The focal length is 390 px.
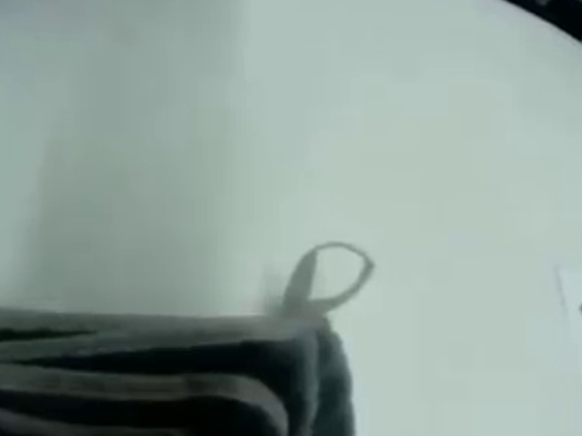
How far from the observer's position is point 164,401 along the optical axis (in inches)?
4.39

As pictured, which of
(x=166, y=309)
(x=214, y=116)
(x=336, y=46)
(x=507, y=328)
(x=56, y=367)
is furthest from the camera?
(x=336, y=46)

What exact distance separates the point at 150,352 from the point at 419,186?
0.16 metres

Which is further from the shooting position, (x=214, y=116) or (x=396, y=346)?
(x=214, y=116)

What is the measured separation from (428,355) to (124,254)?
0.14 metres

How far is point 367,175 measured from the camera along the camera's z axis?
0.21m

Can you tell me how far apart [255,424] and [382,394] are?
64 millimetres

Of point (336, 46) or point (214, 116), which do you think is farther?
point (336, 46)

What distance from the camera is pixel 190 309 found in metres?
0.15

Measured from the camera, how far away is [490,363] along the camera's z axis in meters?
0.17

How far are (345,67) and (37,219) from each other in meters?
0.21

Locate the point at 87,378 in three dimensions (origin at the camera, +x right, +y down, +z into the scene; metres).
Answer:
(-0.071, 0.055, 0.115)

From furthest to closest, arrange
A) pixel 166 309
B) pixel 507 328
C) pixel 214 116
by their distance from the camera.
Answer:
pixel 214 116
pixel 507 328
pixel 166 309

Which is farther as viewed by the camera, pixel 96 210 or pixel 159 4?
pixel 159 4

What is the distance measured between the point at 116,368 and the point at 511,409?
0.601 ft

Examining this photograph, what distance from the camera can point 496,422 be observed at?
152 mm

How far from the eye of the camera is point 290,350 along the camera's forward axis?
131 millimetres

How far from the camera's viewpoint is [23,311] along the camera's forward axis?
0.422 feet

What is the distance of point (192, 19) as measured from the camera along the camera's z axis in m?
0.27

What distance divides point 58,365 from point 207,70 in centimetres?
19.0

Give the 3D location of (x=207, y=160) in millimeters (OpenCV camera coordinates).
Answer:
(-41, -29, 192)

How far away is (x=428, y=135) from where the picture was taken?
0.778 ft

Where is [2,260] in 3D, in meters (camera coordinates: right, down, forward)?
(-0.132, 0.014, 0.145)
